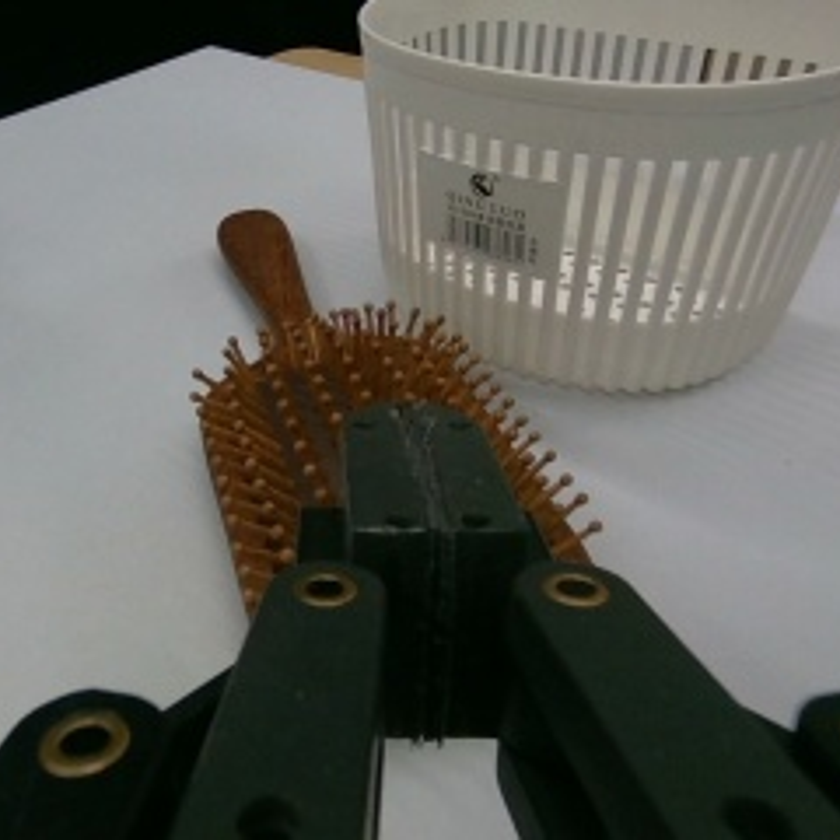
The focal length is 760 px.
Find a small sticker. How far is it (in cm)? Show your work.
Position in the image: (488, 211)
Edges: (478, 252), (497, 174)
Span in pixels = √((497 - 478)² + (252 - 174)²) = 80 px
Real span ≈ 2.4 cm
Depth = focal length × real span / span in pixels = 760 × 2.4 / 80 = 22.8 cm
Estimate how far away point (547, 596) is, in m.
0.069
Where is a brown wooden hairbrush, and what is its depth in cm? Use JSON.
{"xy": [344, 358], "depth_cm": 22.1}
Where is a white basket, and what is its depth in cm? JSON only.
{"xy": [617, 138], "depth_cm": 18.9}
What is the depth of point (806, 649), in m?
0.178
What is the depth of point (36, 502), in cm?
22.9
